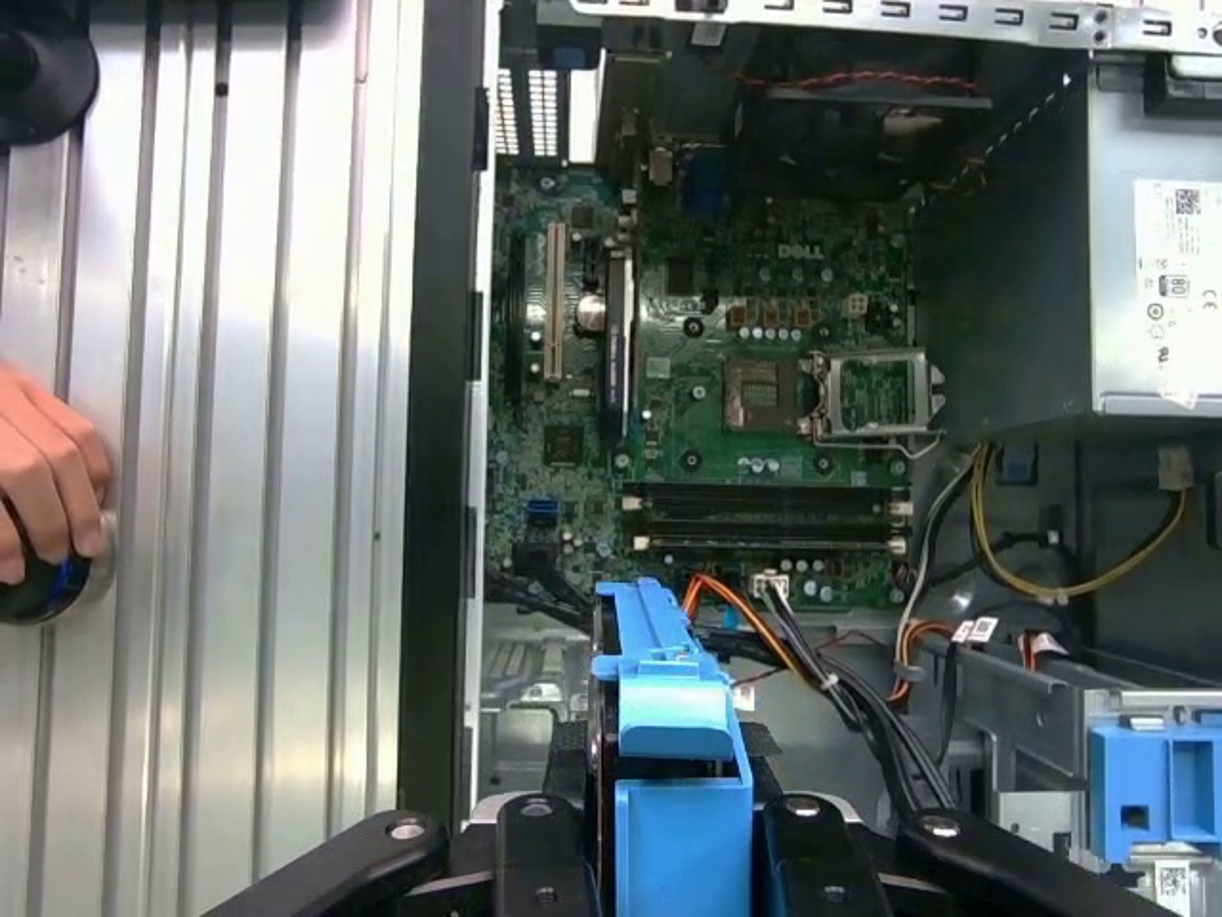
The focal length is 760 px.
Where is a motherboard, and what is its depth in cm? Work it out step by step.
Position in the image: (707, 363)
Edge pixels: (688, 576), (718, 201)
Span in the image = sqrt((718 - 688)^2 + (576 - 201)^2) = 376 px
Real span ≈ 20.9 cm
Depth = focal length * real span / span in the image = 760 * 20.9 / 376 = 42.2 cm
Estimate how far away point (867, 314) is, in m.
0.430
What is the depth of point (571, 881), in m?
0.092
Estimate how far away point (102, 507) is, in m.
0.421
